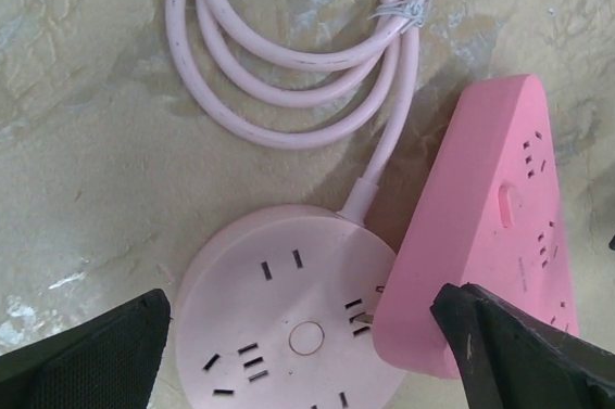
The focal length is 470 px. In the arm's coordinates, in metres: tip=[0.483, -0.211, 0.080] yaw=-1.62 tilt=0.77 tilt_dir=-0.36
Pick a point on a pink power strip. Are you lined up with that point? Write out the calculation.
Pink power strip: at (485, 239)
Going straight down, the gripper lands at: (293, 268)
Offset right in the picture ≈ 0.064 m
Offset up in the picture ≈ 0.014 m
Picture right, in the arm's axes = (cos(yaw), sin(yaw)) = (cos(-1.62), sin(-1.62)) = (-0.049, -0.999)
Picture up, in the arm's axes = (-sin(yaw), cos(yaw)) = (0.999, -0.049)
Move = offset right · picture right + offset up · picture up = 0.064 · (-0.049, -0.999) + 0.014 · (0.999, -0.049) = (0.011, -0.065) m
New position = tip + move = (0.483, -0.211) + (0.011, -0.065) = (0.494, -0.276) m
Length of the move = √(0.011² + (-0.065)²) = 0.066 m
Lined up (within 0.02 m)? 0.066 ≥ 0.02, so no
